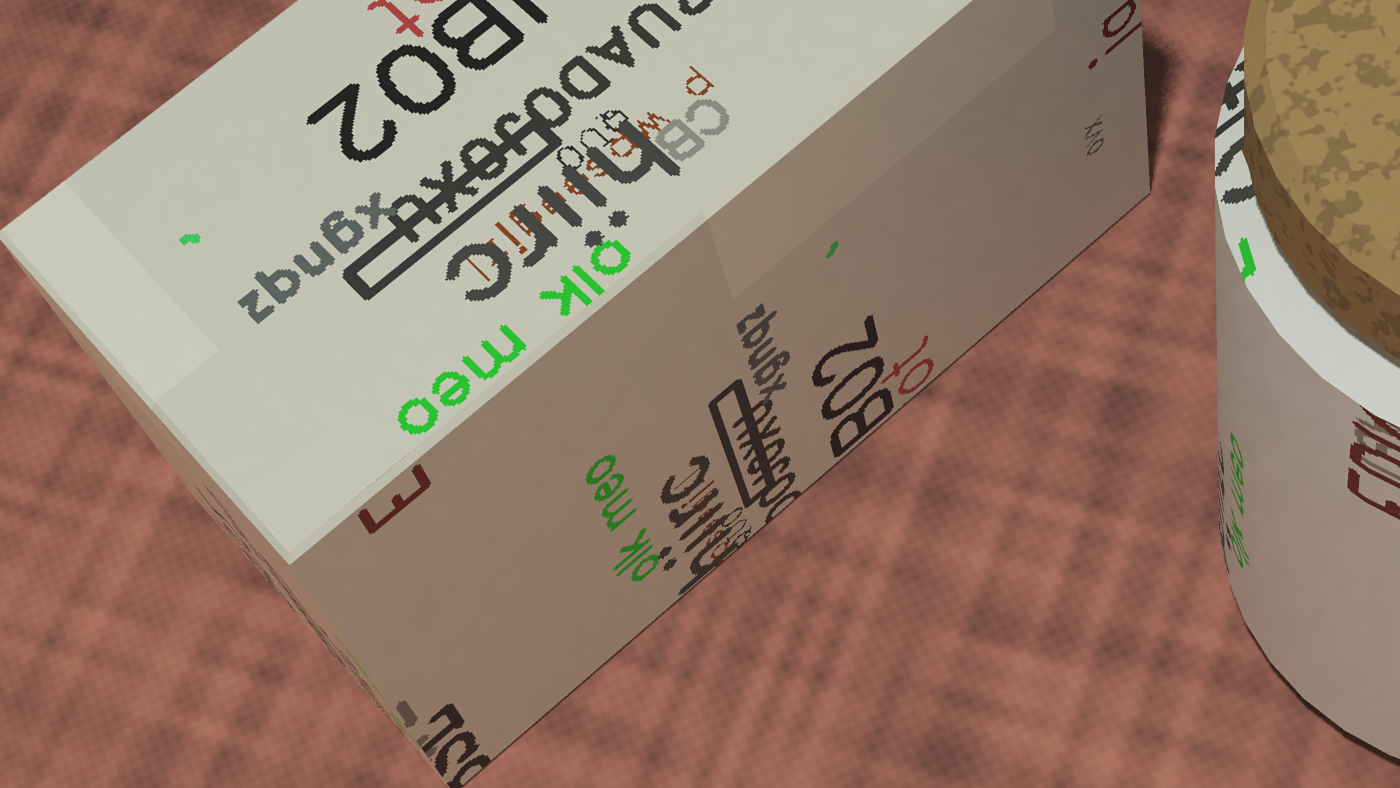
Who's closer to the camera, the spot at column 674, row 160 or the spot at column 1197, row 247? spot at column 674, row 160
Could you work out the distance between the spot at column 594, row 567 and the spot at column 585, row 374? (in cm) 3.9
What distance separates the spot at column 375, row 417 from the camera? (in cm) 29.1
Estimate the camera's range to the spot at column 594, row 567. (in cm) 33.1
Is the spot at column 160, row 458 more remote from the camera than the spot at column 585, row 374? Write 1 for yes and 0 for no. 1
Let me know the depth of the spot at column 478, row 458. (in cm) 29.6
